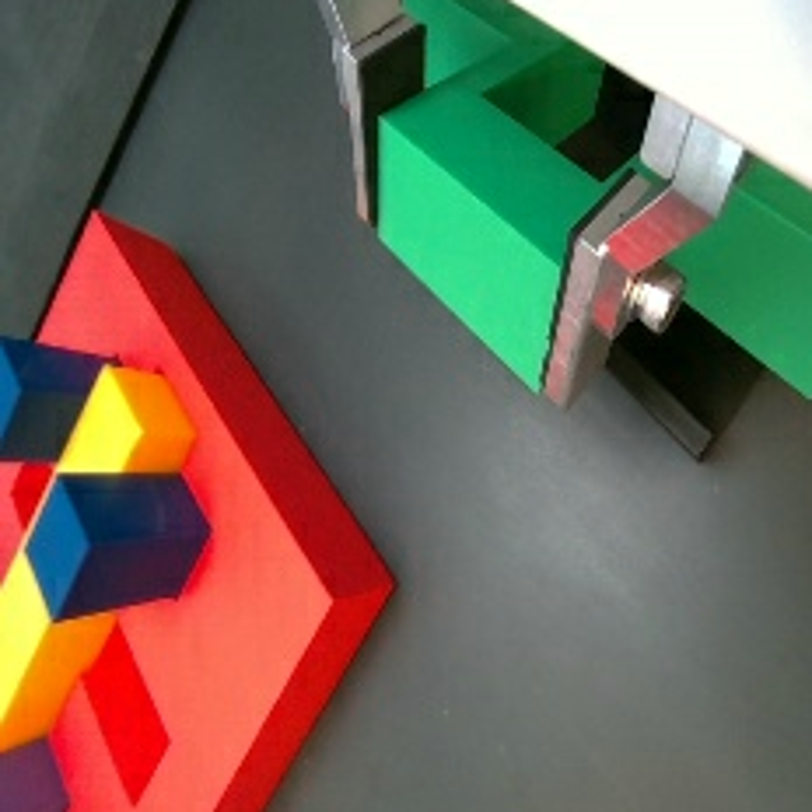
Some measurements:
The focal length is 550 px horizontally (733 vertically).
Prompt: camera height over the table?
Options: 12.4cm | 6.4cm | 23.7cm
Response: 23.7cm

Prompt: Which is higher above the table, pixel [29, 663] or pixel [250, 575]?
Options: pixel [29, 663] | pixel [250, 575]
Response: pixel [29, 663]

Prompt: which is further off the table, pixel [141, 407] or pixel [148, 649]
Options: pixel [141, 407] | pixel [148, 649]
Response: pixel [141, 407]

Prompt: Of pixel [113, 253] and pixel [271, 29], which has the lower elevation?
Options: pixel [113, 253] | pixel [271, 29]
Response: pixel [271, 29]

